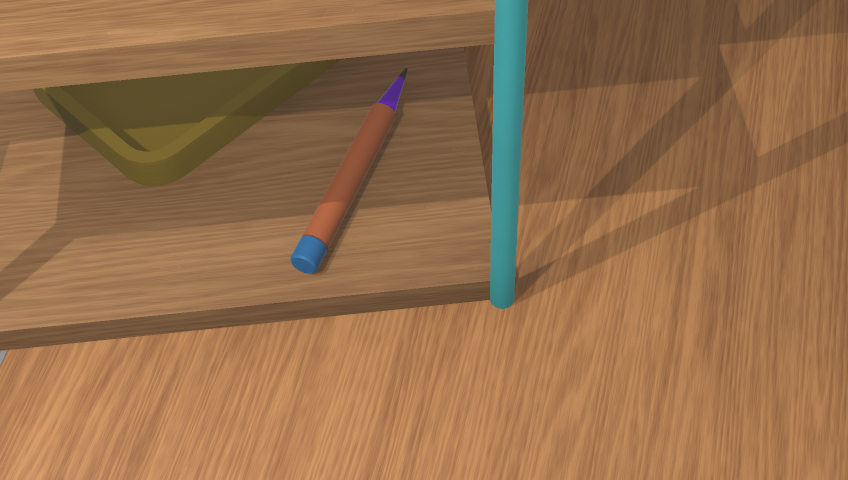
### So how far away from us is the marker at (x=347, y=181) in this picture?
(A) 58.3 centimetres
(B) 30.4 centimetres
(A) 58.3 centimetres

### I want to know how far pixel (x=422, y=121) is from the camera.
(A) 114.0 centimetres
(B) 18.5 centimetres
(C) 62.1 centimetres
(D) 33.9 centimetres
(C) 62.1 centimetres

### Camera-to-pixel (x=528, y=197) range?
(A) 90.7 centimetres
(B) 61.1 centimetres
(B) 61.1 centimetres

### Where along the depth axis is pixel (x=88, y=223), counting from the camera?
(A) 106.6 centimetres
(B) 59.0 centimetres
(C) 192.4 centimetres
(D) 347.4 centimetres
(B) 59.0 centimetres

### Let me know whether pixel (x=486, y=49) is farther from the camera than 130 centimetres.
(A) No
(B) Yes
(A) No

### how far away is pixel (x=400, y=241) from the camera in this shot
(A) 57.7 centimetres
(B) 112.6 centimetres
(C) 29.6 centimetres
(A) 57.7 centimetres

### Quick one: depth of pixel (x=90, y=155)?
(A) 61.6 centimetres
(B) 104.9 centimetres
(A) 61.6 centimetres

